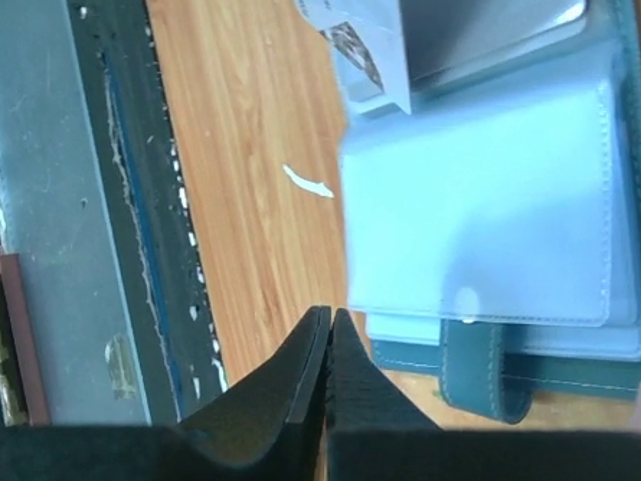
How much distance separates the camera from point (522, 267)? about 143 millimeters
From the camera's viewpoint, is point (236, 408) closer in than point (126, 32)? yep
Quick one: point (173, 9) or point (633, 386), which is farther out from the camera? point (173, 9)
I want the one farther from the camera, point (548, 349) or point (102, 264). point (102, 264)
How far is point (102, 264) from point (173, 9)? about 210 millimeters
If I drew a straight line from point (522, 267) to point (633, 386), how long would it be? about 36 millimeters
